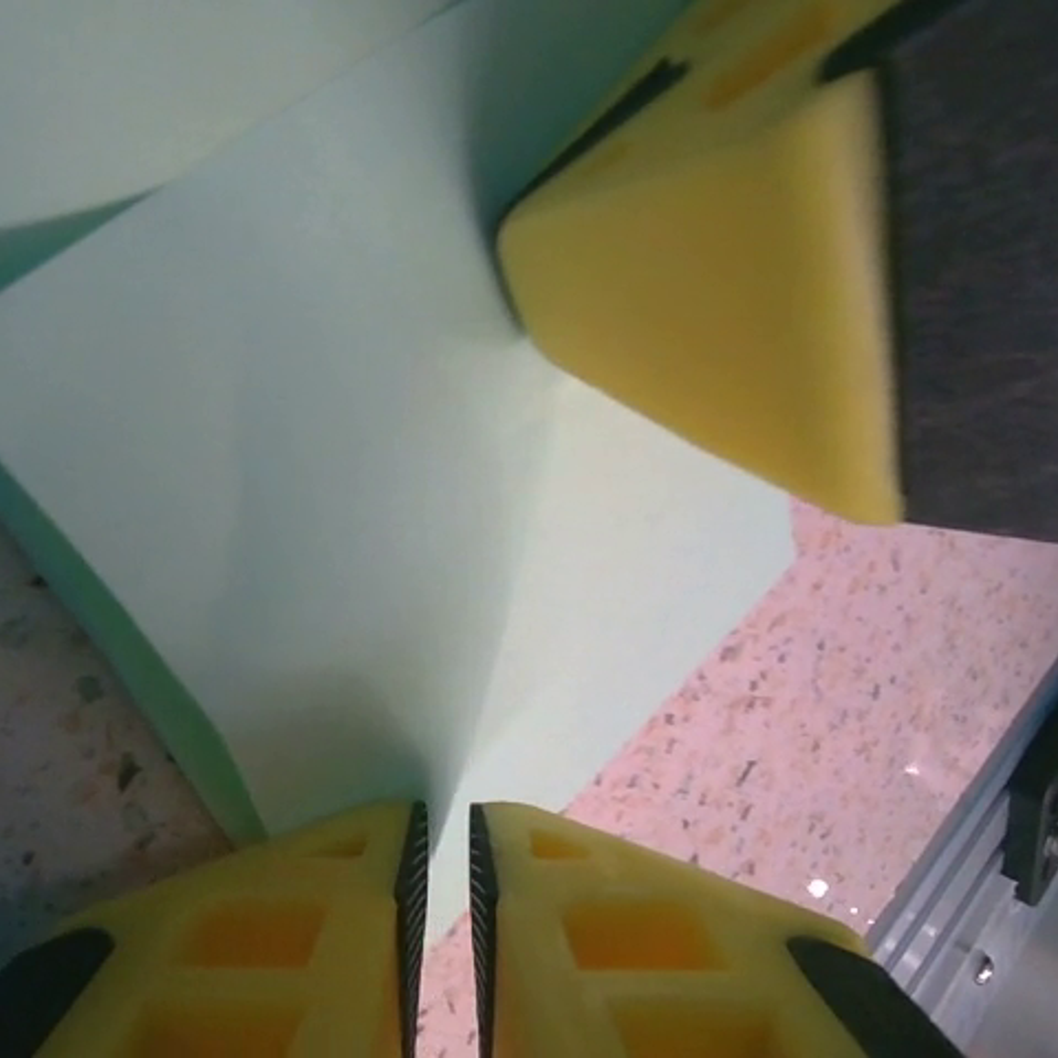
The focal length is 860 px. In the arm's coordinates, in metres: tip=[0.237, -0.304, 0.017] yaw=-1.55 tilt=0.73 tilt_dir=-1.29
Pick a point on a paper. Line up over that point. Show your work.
Paper: at (424, 567)
Going straight down, the gripper lands at: (414, 817)
Gap right in the picture ≈ 0.001 m
Gap up in the picture ≈ 0.030 m
Picture right, in the arm's axes = (cos(yaw), sin(yaw)) = (cos(-1.55), sin(-1.55)) = (0.021, -1.000)
Picture up, in the arm's axes = (-sin(yaw), cos(yaw)) = (1.000, 0.021)
Move = gap right × picture right + gap up × picture up = 0.001 × (0.021, -1.000) + 0.030 × (1.000, 0.021) = (0.030, 0.000) m
Target = tip + move = (0.237, -0.304) + (0.030, 0.000) = (0.267, -0.304) m
Distance to move = √(0.030² + 0.000²) = 0.030 m
Already lined up (within 0.02 m)? 0.030 ≥ 0.02, so no
